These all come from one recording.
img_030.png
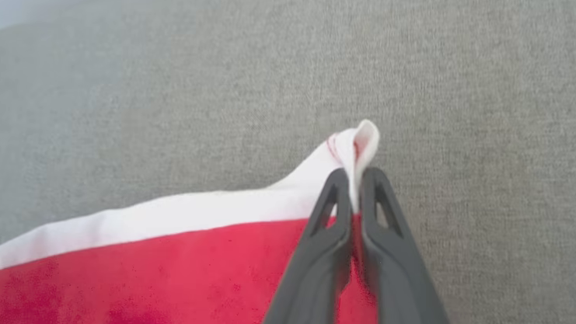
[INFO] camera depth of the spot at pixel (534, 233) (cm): 13
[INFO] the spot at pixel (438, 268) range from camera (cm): 14
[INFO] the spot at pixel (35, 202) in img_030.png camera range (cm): 26
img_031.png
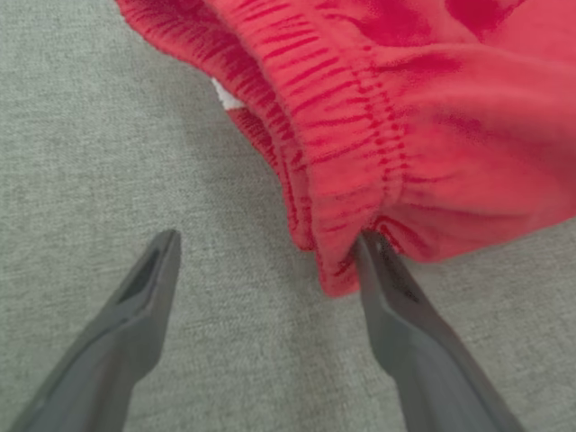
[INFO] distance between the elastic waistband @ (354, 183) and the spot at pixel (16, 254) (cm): 8
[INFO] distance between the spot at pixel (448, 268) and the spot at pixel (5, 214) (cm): 12
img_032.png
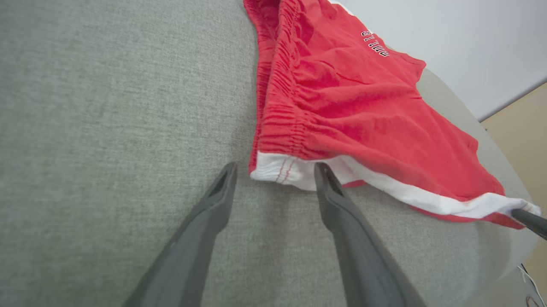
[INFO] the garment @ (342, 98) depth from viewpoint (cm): 15
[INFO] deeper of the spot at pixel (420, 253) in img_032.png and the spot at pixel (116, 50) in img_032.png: spot at pixel (420, 253) in img_032.png
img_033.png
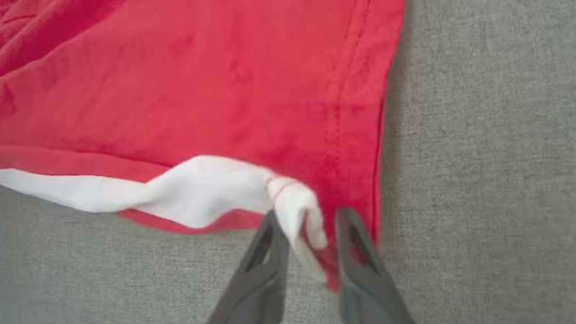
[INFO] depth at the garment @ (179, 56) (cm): 17
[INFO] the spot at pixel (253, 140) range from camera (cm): 14
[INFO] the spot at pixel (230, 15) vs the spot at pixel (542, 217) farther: spot at pixel (230, 15)
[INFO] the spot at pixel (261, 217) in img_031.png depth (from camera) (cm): 12
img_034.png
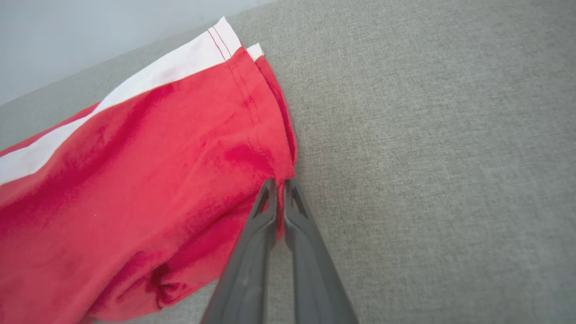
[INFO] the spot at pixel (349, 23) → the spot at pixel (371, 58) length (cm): 4
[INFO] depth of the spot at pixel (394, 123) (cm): 12
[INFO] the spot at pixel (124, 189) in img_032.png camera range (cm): 8
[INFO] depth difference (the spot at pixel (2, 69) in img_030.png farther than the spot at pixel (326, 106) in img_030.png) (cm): 15
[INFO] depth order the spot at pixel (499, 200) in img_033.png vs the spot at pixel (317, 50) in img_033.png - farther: spot at pixel (317, 50) in img_033.png
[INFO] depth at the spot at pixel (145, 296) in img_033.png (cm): 17
